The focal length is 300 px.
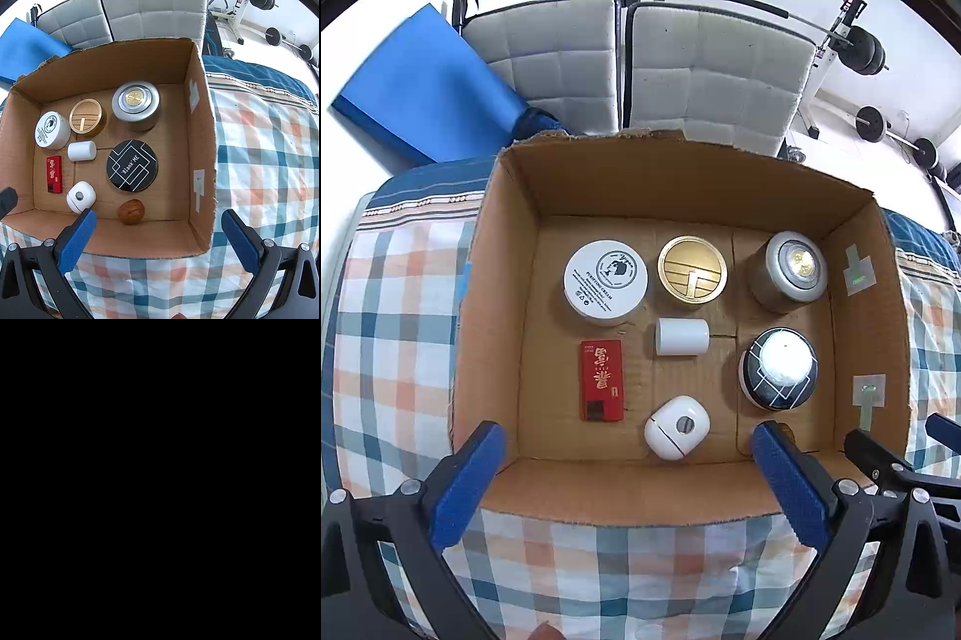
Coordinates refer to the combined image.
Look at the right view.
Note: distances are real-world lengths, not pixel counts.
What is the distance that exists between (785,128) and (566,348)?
718 mm

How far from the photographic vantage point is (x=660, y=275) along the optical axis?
10.18 inches

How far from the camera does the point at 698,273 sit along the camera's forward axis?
0.262 m

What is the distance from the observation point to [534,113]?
60.1 centimetres

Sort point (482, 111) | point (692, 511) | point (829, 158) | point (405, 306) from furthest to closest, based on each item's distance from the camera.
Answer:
point (829, 158), point (482, 111), point (405, 306), point (692, 511)

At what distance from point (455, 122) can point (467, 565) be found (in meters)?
0.739

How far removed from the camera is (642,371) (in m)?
0.267

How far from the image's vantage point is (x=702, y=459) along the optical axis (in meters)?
0.253

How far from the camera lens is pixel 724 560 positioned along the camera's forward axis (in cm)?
22.6

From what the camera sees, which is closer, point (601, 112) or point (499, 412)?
point (499, 412)

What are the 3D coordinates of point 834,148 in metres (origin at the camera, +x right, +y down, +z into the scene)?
(1.212, -1.077, 1.370)

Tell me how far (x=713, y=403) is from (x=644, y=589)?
0.691 feet

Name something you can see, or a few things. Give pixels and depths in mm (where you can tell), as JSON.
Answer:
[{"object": "gold round tin", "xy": [693, 270], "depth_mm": 262}, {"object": "blue mat", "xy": [427, 89]}, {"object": "black round case", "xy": [778, 371], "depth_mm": 244}, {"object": "silver round tin", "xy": [793, 270], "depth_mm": 236}, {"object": "white cream jar", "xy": [605, 283], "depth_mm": 239}, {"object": "red pack", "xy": [601, 381], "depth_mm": 250}]

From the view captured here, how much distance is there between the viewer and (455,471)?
0.238ft

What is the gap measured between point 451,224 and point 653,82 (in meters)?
0.501

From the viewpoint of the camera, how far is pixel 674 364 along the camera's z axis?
0.889 feet

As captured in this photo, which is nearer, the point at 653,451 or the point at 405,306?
the point at 653,451

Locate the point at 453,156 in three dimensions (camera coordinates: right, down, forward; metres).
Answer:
(-0.371, -0.339, 0.458)
